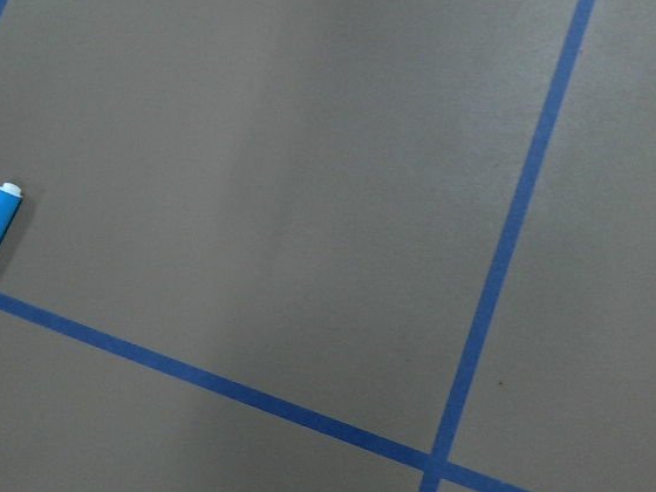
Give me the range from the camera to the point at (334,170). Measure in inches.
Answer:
Its depth is about 13.8in.
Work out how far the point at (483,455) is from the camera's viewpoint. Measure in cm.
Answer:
Around 31.4cm.
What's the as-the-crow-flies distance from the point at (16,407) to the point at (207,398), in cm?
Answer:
Looks like 12.6cm.
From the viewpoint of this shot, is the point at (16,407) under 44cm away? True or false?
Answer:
true
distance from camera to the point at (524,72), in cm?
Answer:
The camera is 34.9cm from the point at (524,72).
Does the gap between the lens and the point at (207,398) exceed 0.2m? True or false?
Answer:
true
